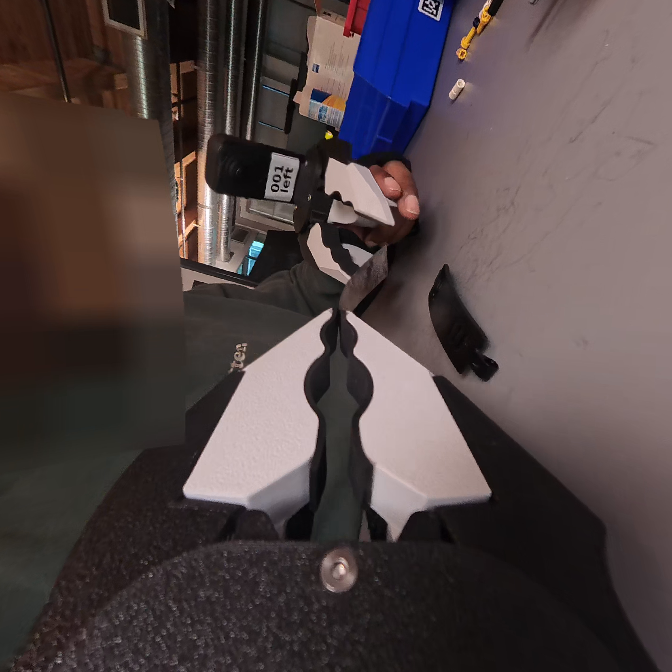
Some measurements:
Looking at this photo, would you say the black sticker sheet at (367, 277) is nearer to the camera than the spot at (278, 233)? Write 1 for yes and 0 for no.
1
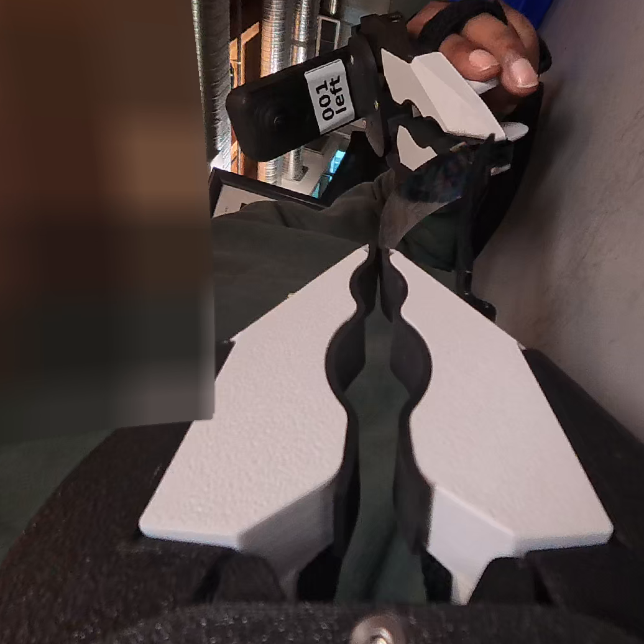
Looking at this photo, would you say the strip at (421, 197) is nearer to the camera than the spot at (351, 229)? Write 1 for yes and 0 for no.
1
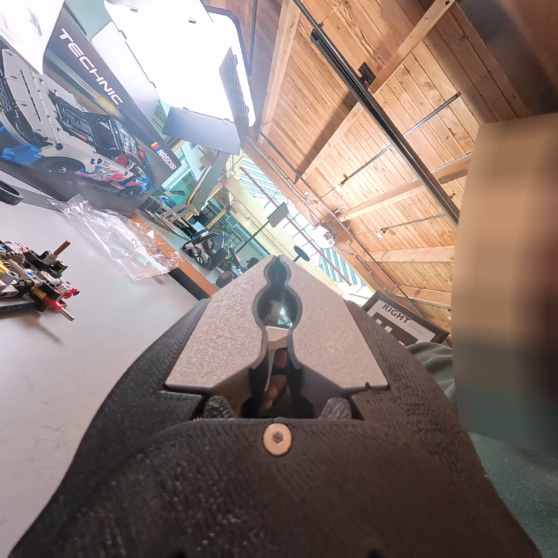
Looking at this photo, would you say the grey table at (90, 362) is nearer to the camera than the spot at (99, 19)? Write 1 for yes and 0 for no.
1
